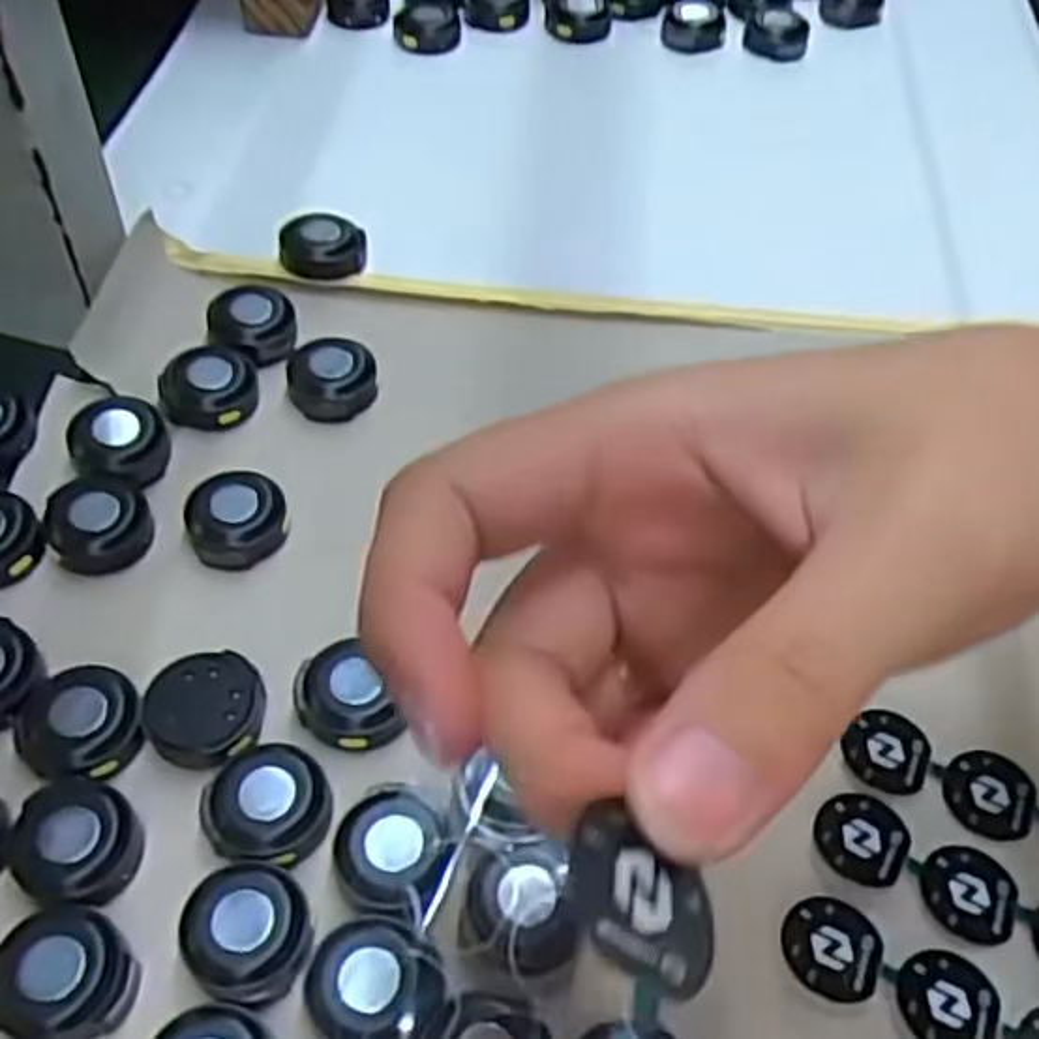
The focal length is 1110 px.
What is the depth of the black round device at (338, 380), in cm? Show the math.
Edges: (286, 380), (377, 380)
Real span ~ 3.0 cm
Span in the image = 377 - 286 = 91 px
Distance from the camera = focal length * real span / span in the image = 1110 * 3.0 / 91 = 36.6 cm
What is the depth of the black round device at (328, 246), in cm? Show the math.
Edges: (277, 246), (367, 246)
Real span ~ 3.3 cm
Span in the image = 367 - 277 = 90 px
Distance from the camera = focal length * real span / span in the image = 1110 * 3.3 / 90 = 40.7 cm
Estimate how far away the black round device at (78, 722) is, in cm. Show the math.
Edges: (13, 724), (141, 724)
Real span ~ 3.3 cm
Span in the image = 141 - 13 = 128 px
Distance from the camera = focal length * real span / span in the image = 1110 * 3.3 / 128 = 28.6 cm
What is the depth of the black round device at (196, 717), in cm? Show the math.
Edges: (142, 709), (266, 709)
Real span ~ 3.2 cm
Span in the image = 266 - 142 = 124 px
Distance from the camera = focal length * real span / span in the image = 1110 * 3.2 / 124 = 28.6 cm
